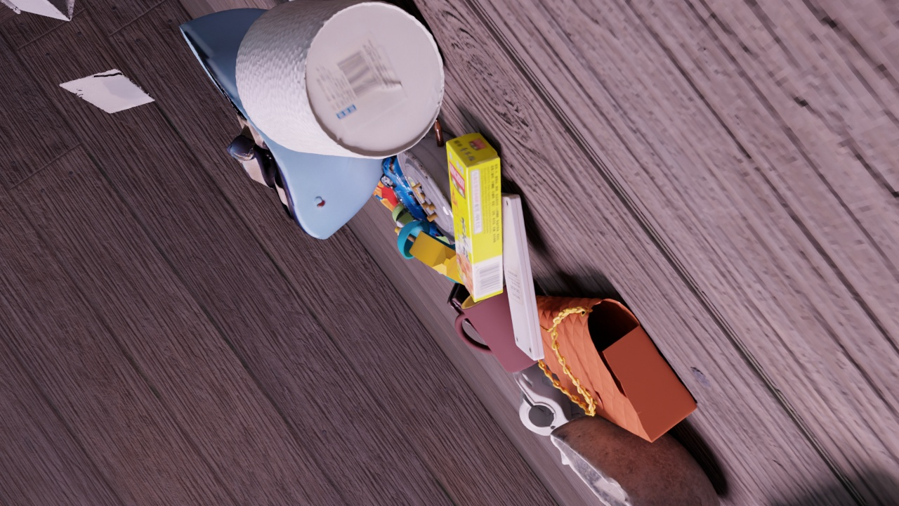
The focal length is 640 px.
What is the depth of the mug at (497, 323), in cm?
67.6
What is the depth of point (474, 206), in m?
0.52
